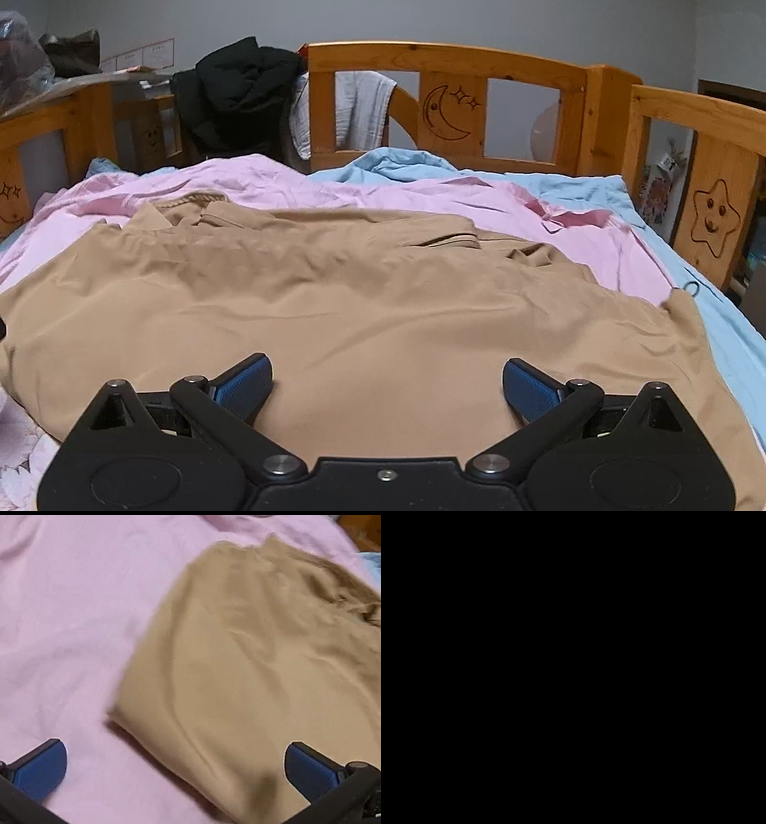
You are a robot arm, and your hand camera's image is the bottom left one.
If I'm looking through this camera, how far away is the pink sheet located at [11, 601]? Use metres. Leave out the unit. 0.201
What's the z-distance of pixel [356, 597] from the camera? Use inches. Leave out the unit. 13.2
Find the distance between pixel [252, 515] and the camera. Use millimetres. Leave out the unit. 396
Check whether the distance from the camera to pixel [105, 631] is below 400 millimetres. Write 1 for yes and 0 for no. 1
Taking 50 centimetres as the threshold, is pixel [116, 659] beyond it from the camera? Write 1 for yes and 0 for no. 0
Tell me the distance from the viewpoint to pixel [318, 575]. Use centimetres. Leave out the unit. 34.1
